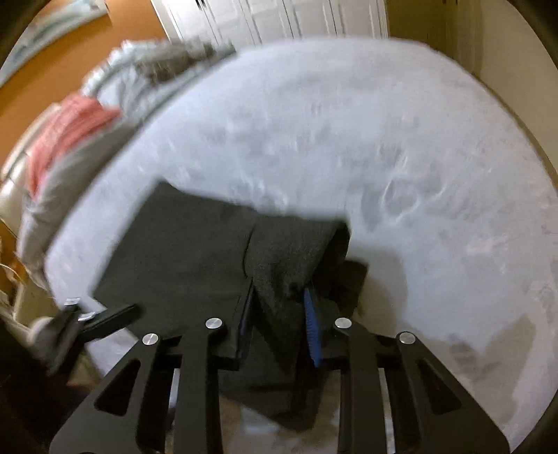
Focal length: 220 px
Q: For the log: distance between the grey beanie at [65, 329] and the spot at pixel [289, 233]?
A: no grey beanie visible
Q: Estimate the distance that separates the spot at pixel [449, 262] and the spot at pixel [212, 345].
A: 0.208 metres
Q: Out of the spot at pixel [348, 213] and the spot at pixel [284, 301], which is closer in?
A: the spot at pixel [284, 301]
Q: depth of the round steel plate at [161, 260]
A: not visible
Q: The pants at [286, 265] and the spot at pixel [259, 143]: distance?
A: 0.260 metres
